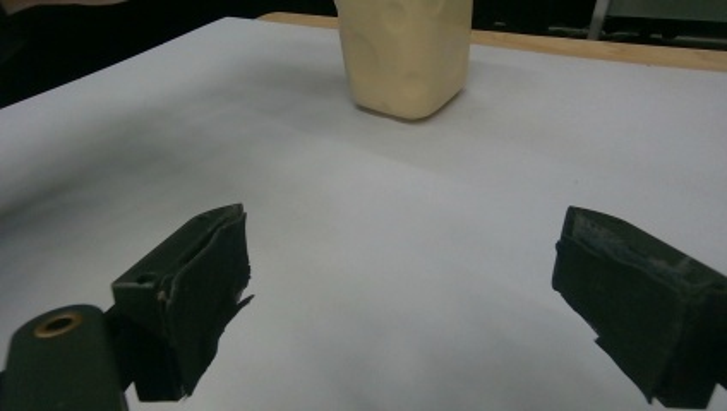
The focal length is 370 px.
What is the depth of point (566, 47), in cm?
40.5
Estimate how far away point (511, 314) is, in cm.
17.0
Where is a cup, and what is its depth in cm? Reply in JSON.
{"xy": [407, 52], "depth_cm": 25.4}
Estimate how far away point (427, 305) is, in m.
0.18
